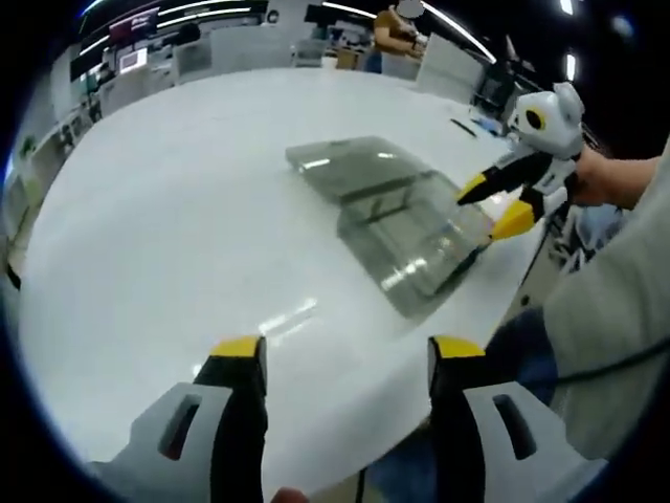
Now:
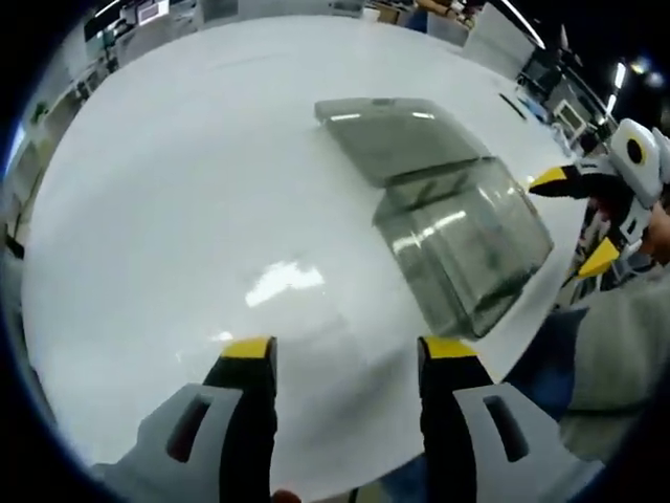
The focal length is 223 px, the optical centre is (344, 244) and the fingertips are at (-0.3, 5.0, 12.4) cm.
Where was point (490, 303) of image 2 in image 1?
[446, 285]
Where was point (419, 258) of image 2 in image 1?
[380, 261]
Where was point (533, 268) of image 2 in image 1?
[478, 248]
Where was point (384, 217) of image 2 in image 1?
[346, 231]
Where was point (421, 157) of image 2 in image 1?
[369, 179]
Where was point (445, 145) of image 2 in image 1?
[389, 167]
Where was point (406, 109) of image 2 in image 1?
[360, 147]
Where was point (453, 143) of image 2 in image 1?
[400, 167]
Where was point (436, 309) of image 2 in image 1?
[403, 299]
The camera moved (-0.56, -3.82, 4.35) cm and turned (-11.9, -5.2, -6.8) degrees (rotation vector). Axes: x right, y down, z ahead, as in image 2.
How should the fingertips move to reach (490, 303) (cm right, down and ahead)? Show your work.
In image 1: (446, 285)
Lens distortion: too large to triangulate
Estimated depth: about 15.9 cm
Right of the camera: about 12.7 cm
Down from the camera: about 5.1 cm
From the fingertips = (right, down, depth) - fingertips = (12.7, 5.1, 15.9) - (-0.3, 5.0, 12.4) = (13.0, 0.1, 3.5) cm
Is that point where the fingertips would close? no
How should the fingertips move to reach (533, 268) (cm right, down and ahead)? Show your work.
In image 1: (478, 248)
Lens distortion: too large to triangulate
Estimated depth: about 14.2 cm
Right of the camera: about 16.5 cm
Down from the camera: about 2.1 cm
From the fingertips = (right, down, depth) - fingertips = (16.5, 2.1, 14.2) - (-0.3, 5.0, 12.4) = (16.8, -2.9, 1.8) cm
Is that point where the fingertips would close? no
